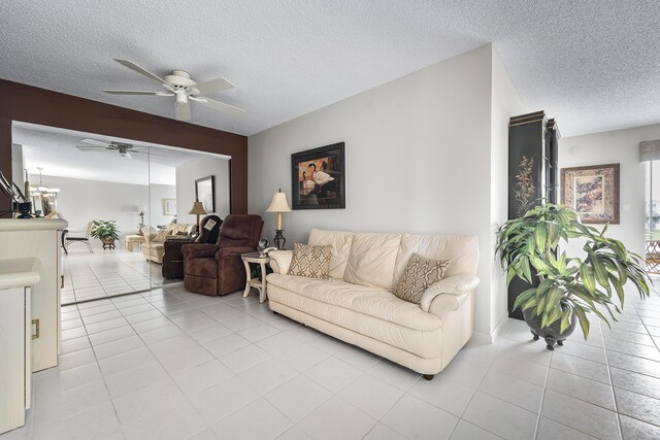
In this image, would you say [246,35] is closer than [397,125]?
Yes

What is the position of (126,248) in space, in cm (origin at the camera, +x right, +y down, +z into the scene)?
(-332, 47, 439)

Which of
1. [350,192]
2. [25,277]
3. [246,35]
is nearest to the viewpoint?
[25,277]

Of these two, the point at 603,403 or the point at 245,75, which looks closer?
the point at 603,403

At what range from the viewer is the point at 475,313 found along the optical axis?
2.45m

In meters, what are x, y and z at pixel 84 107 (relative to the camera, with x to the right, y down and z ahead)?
(-3.19, -1.46, 3.48)

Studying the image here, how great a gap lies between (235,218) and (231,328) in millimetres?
2014

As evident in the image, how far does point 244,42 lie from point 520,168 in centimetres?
290

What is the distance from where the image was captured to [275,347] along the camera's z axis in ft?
7.59

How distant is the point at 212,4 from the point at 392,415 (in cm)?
295

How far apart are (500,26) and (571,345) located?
277 cm

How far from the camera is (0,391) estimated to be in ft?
4.53

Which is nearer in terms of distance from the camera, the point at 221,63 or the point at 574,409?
the point at 574,409

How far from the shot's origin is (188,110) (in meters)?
2.91

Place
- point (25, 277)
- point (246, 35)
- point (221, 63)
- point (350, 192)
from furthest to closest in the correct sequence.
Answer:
point (350, 192), point (221, 63), point (246, 35), point (25, 277)

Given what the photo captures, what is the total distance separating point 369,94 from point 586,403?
3.25 meters

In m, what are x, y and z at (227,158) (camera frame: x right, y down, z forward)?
(-1.92, -1.16, 5.04)

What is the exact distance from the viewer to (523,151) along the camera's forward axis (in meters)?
2.72

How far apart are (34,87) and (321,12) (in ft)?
11.7

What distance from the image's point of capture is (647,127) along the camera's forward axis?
438cm

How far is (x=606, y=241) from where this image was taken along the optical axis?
2021 millimetres

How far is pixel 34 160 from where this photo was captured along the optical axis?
3414mm

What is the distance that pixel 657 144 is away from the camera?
4227 mm
